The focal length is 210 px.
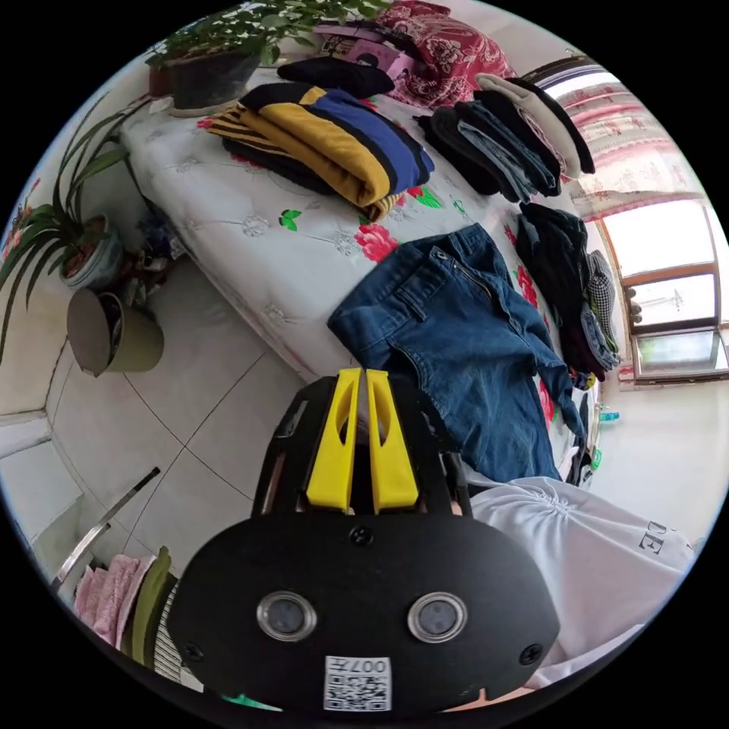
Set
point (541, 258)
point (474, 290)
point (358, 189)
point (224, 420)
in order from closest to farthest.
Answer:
point (358, 189) → point (474, 290) → point (541, 258) → point (224, 420)

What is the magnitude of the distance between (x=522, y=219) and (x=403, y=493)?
3.188 ft

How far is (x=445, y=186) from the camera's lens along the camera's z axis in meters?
0.378

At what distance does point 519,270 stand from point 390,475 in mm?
708

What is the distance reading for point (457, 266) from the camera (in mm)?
295

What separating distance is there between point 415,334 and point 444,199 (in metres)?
0.364

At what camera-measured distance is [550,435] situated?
556 mm

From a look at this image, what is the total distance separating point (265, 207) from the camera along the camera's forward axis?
0.671 ft

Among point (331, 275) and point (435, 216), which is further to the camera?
point (435, 216)

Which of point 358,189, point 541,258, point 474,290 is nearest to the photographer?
point 358,189

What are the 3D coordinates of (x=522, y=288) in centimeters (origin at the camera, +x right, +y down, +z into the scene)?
(44.7, -23.6, 50.3)

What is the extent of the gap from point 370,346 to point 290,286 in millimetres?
115

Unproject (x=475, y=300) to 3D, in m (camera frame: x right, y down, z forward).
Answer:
(0.170, -0.110, 0.308)

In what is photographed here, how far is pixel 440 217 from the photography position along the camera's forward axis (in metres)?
0.351

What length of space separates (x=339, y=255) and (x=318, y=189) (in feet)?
0.373

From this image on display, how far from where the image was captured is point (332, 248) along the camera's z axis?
0.796 feet

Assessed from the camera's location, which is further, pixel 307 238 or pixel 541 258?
pixel 541 258

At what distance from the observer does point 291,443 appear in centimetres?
7.5

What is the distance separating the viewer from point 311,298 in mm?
232

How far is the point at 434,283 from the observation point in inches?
10.99

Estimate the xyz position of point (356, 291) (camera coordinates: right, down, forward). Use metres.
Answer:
(-0.016, -0.094, 0.249)

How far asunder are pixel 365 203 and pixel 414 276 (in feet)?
0.378

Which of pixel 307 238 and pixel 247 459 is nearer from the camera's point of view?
pixel 307 238
